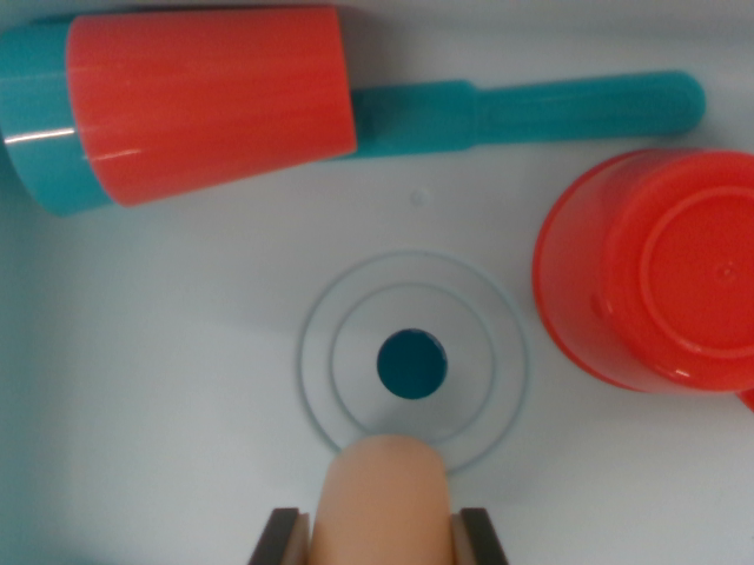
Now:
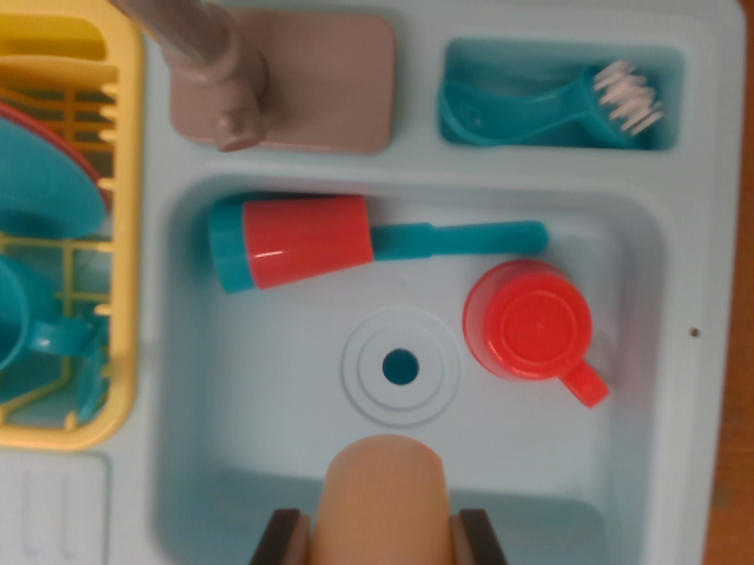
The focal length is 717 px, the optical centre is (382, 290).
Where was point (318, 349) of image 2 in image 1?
[254, 330]
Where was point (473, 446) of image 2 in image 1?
[550, 515]
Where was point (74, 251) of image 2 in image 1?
out of view
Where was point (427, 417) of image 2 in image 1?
[462, 459]
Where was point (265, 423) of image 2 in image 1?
[154, 472]
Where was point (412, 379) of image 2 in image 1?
[435, 389]
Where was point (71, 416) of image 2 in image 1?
out of view
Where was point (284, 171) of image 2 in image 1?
out of view
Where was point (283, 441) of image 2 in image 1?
[189, 508]
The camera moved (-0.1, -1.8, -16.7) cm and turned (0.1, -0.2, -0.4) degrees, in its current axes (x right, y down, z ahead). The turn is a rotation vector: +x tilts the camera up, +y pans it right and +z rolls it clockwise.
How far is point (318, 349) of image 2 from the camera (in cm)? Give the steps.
Match in image 1: (254, 330)
Lens distortion: small
Corrected for the turn = (254, 330) rotated by (-0.1, 0.2, 0.4) degrees = (256, 330)
Parallax in x = 256 − 318 = -62 px
Pixels from centre = 256 − 382 = -126 px
Depth = (focal length × move right − pixels from centre × move ahead) / parallax = (717 × (-0.1) − (-126) × (-16.7)) / (-62) = (-71.7 − 2104.2) / (-62) = -2175.9 / (-62) = 35.1 cm
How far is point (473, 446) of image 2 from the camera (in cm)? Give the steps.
Match in image 1: (550, 515)
Lens distortion: small
Corrected for the turn = (550, 515) rotated by (-0.1, 0.2, 0.4) degrees = (551, 518)
Parallax in x = 551 − 473 = 78 px
Pixels from centre = 551 − 382 = 169 px
Depth = (focal length × move right − pixels from centre × move ahead) / parallax = (717 × (-0.1) − 169 × (-16.7)) / 78 = (-71.7 − (-2822.3)) / 78 = 2750.6 / 78 = 35.3 cm
